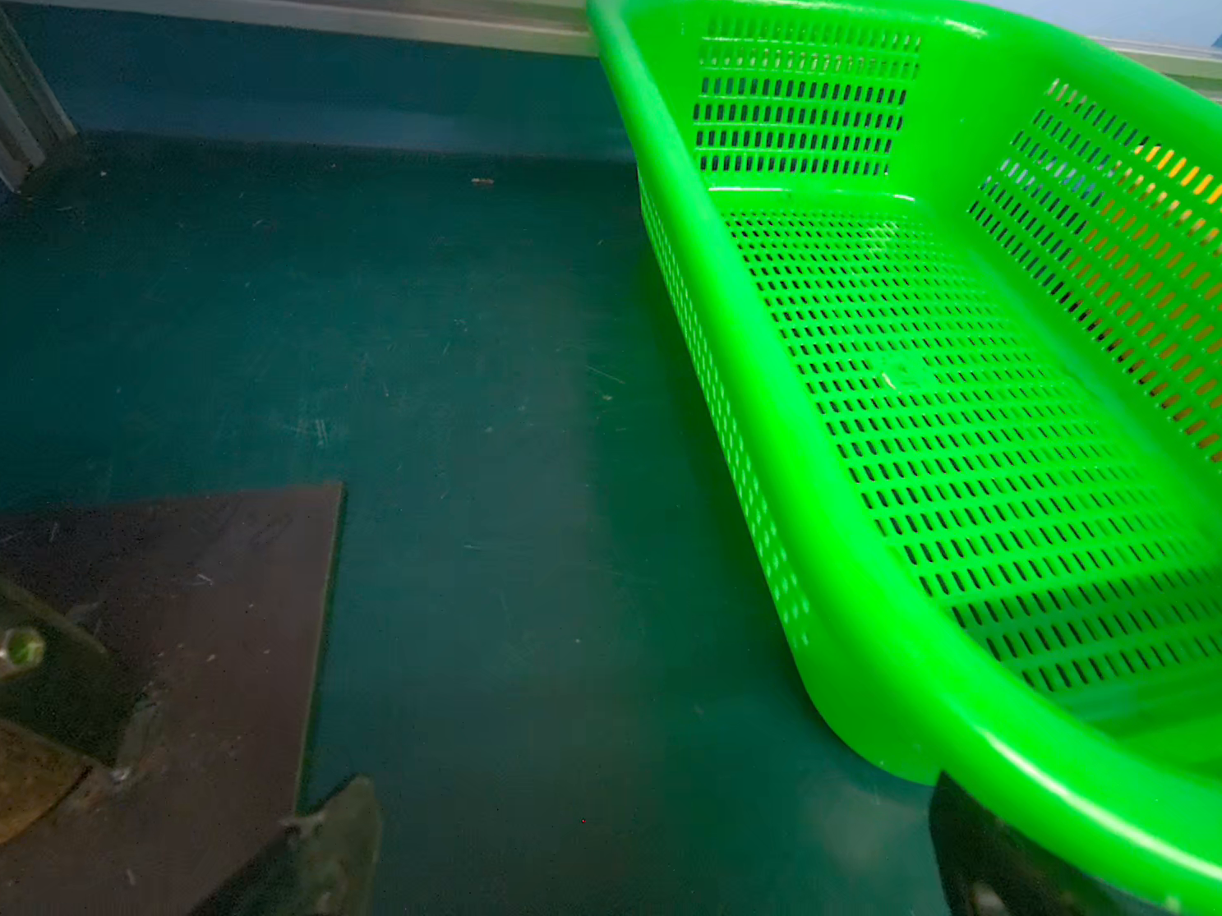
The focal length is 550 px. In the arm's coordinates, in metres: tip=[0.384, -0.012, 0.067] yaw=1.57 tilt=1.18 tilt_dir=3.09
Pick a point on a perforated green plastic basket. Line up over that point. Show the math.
Perforated green plastic basket: at (1067, 338)
Spot straight below the gripper: (628, 829)
Error right in the image ≈ 0.233 m
Error up in the image ≈ 0.214 m
Image right, in the arm's axes = (cos(yaw), sin(yaw)) = (cos(1.57), sin(1.57)) = (0.001, 1.000)
Image up, in the arm's axes = (-sin(yaw), cos(yaw)) = (-1.000, 0.001)
Move = error right × image right + error up × image up = 0.233 × (0.001, 1.000) + 0.214 × (-1.000, 0.001) = (-0.214, 0.233) m
New position = tip + move = (0.384, -0.012) + (-0.214, 0.233) = (0.170, 0.221) m
Length of the move = √((-0.214)² + 0.233²) = 0.316 m
Lined up before moving (within 0.02 m)? 0.316 ≥ 0.02, so no
